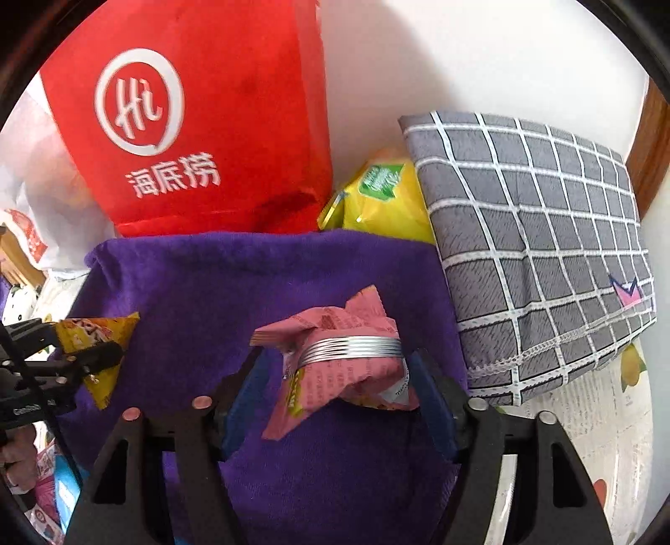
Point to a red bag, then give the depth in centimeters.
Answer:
[201,126], 11.8 centimeters

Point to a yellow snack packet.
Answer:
(99, 336)

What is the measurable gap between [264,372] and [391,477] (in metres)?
0.095

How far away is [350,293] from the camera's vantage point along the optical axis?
0.571 ft

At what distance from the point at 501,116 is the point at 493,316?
0.616 feet

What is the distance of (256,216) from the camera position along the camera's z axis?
0.594 feet

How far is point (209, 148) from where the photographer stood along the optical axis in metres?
0.132

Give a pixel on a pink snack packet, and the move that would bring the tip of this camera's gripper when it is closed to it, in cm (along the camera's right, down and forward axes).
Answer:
(339, 369), offset (-0.1, -0.3, -3.1)

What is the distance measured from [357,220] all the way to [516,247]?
4.61 inches

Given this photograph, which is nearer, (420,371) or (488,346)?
(420,371)

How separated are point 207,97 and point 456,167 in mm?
175

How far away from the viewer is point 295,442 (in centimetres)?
13.0

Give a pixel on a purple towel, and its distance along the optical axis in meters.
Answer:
(235, 289), 0.190 meters

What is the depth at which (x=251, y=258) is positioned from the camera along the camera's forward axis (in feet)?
0.610

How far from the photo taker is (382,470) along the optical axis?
117 mm

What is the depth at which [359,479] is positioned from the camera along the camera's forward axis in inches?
4.54

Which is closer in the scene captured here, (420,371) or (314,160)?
(420,371)

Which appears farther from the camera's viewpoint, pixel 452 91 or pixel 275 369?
pixel 452 91

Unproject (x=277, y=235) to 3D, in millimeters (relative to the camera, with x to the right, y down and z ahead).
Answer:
(-45, -36, 179)

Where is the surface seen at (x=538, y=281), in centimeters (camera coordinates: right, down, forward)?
(14.0, -0.3, 14.3)

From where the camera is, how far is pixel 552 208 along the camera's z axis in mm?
162
